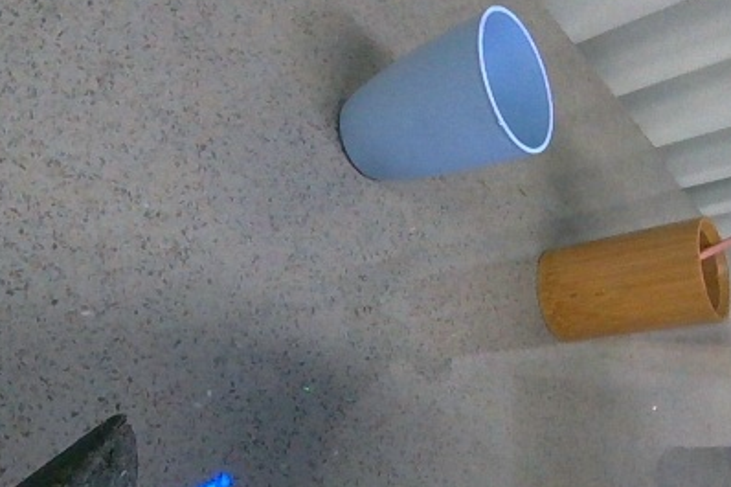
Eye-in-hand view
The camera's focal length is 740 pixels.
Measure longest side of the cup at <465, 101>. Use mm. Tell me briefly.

My estimate is 119 mm.

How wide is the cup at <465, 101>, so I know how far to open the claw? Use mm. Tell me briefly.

I'd estimate 68 mm.

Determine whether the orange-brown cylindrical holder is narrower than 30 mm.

No.

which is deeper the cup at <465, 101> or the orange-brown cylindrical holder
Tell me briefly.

That's the orange-brown cylindrical holder.

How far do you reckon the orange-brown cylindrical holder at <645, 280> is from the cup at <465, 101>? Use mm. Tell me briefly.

roughly 247 mm

